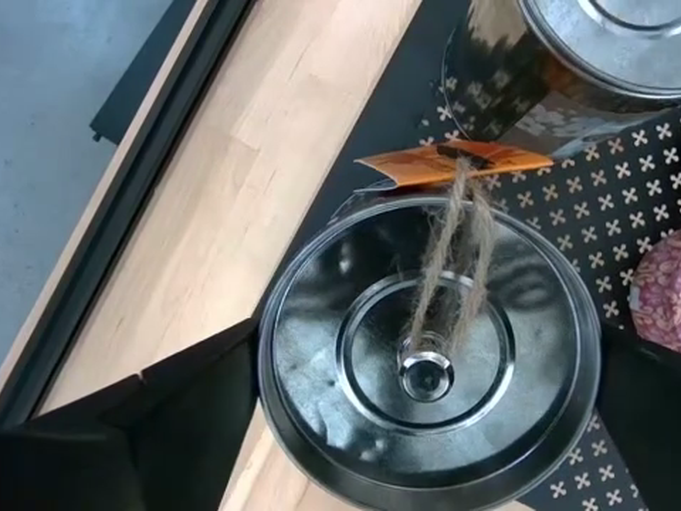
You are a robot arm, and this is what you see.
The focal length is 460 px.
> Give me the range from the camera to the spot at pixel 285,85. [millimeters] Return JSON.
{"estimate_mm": 336}
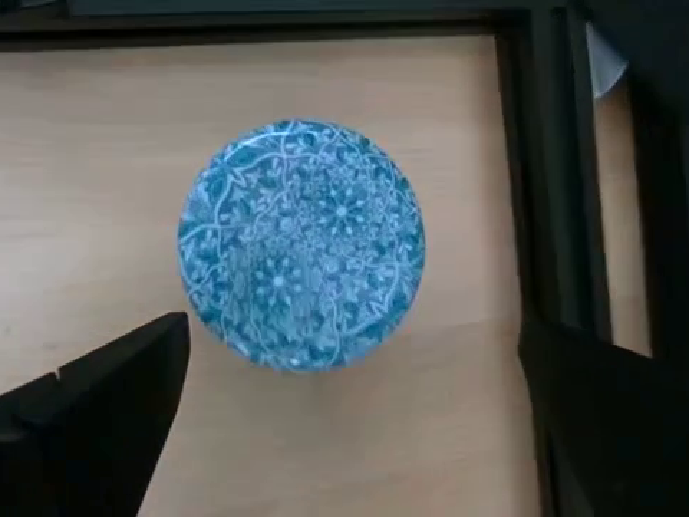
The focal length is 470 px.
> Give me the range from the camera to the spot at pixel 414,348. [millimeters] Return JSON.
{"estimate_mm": 162}
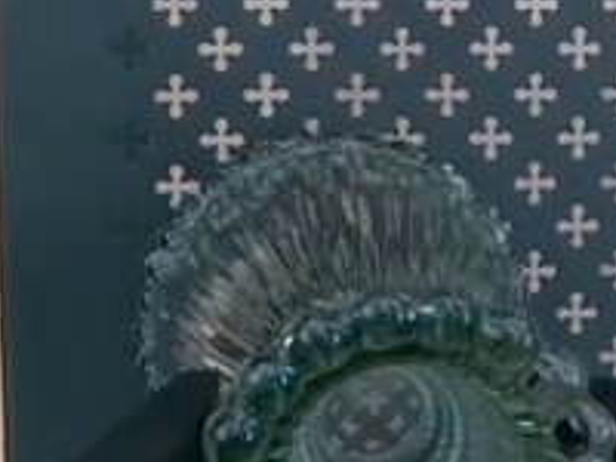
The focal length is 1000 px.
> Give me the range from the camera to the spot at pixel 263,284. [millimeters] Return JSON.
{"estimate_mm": 121}
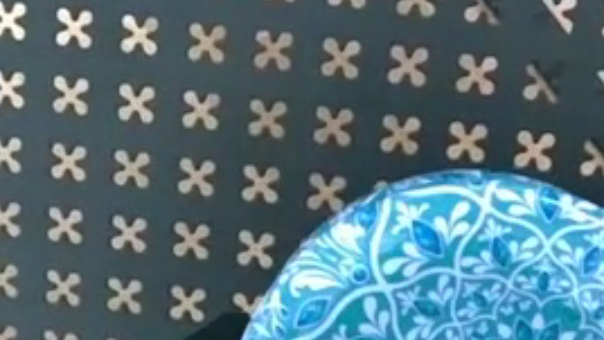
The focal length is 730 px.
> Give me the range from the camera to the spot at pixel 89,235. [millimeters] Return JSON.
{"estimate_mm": 135}
